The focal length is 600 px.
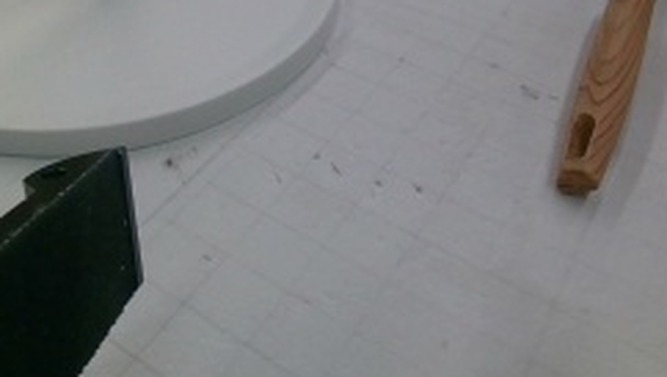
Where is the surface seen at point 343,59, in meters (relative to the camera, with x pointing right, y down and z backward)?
(0.005, -0.057, -0.261)

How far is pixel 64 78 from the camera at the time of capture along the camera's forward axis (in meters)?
0.233

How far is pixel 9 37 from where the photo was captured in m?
0.249

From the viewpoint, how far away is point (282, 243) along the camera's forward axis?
199 millimetres

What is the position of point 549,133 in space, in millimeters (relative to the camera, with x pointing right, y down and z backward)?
(87, -22, -234)

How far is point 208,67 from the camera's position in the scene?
23.9 centimetres

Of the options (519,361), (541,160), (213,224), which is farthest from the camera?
(541,160)

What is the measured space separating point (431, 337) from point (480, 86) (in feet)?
0.387

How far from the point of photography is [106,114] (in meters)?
0.221

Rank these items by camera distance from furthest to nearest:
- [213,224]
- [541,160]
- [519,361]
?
[541,160]
[213,224]
[519,361]

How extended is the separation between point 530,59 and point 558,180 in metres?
0.078

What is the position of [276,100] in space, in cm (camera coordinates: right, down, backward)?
(-2.3, -3.6, -24.3)

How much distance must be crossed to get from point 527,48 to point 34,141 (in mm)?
209

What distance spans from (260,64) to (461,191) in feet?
0.312

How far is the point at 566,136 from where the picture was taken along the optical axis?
233mm

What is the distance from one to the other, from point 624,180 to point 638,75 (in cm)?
4.9

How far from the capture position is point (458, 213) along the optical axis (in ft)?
0.683

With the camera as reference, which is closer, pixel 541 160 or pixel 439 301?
pixel 439 301

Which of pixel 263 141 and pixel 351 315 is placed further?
pixel 263 141

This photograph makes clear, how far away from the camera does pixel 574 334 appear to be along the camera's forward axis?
180 mm

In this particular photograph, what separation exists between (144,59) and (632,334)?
202mm

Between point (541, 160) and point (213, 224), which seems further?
point (541, 160)

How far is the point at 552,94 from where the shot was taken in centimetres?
24.8
